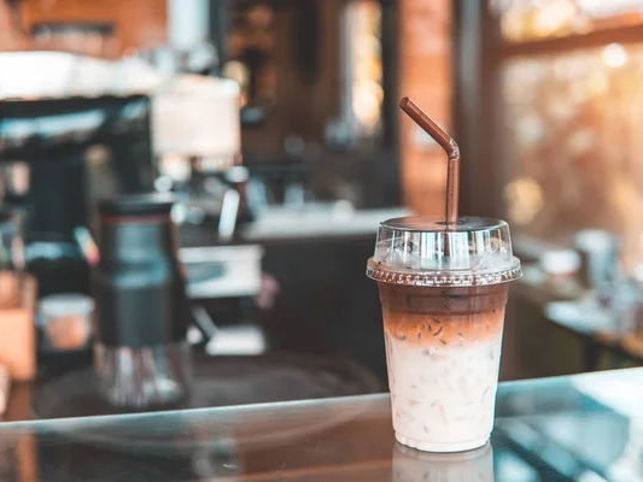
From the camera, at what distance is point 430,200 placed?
684cm

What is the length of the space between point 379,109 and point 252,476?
265 inches

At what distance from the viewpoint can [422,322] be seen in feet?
2.76

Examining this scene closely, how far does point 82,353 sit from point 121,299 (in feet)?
1.00

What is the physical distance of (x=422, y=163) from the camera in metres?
6.92

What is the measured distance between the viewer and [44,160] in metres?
1.95

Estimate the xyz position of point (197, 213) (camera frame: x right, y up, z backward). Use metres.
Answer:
(-0.39, 0.08, -3.18)

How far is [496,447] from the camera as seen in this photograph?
0.88 meters

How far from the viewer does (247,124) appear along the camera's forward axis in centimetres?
255

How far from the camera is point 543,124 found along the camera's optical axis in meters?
4.59

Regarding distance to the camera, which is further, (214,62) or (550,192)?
(550,192)

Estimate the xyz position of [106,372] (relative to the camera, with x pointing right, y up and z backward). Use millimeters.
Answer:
(-276, -170, -1308)

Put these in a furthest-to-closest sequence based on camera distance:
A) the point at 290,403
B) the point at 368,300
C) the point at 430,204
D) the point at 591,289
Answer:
1. the point at 430,204
2. the point at 368,300
3. the point at 591,289
4. the point at 290,403

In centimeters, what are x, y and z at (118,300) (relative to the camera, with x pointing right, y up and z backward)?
(-26, -8, -130)

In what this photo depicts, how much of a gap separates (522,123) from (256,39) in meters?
5.79

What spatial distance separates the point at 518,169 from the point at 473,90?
1.67 feet

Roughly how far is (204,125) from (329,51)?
690 cm

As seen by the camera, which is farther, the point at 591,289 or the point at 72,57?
the point at 591,289

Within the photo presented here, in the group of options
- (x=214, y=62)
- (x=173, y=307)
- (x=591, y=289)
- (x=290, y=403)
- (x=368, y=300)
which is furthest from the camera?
(x=368, y=300)

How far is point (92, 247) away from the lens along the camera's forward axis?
201 centimetres

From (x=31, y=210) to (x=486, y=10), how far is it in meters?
3.54

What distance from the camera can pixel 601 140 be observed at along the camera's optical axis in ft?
13.0

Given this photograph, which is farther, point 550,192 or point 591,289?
point 550,192
